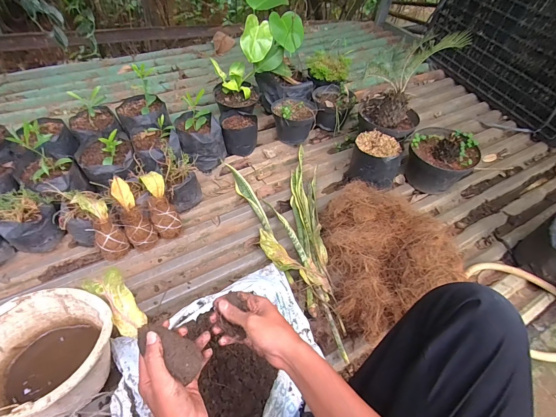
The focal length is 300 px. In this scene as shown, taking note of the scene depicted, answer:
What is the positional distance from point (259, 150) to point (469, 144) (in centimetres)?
72.1

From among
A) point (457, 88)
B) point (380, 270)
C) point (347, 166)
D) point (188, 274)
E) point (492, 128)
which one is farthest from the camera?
point (457, 88)

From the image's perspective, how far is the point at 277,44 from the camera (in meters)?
1.08

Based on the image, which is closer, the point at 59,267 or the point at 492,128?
the point at 59,267

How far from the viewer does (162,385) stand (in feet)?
1.16

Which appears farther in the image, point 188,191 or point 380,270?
point 188,191

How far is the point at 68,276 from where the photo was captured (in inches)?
30.57

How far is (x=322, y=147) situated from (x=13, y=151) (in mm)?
1005

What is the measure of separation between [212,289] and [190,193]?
0.979 feet

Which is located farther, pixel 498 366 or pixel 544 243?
pixel 544 243

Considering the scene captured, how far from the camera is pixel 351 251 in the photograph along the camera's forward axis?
2.543 feet

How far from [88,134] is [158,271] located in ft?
1.59

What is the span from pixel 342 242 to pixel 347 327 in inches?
8.13

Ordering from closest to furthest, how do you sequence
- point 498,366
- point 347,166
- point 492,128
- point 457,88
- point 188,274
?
point 498,366 → point 188,274 → point 347,166 → point 492,128 → point 457,88

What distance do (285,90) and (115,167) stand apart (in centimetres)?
69.9

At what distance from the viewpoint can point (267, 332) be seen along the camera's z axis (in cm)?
41.5

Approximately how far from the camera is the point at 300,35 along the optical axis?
1048mm

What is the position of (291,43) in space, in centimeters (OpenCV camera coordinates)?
(4.6, -54.0, 98.7)

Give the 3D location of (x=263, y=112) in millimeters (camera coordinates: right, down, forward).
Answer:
(-60, -410, 1285)

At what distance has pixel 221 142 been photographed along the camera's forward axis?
103.7 cm

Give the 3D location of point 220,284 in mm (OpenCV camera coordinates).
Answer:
(-156, 208, 818)

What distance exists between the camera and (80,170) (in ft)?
2.87

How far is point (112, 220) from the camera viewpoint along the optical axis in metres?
0.80
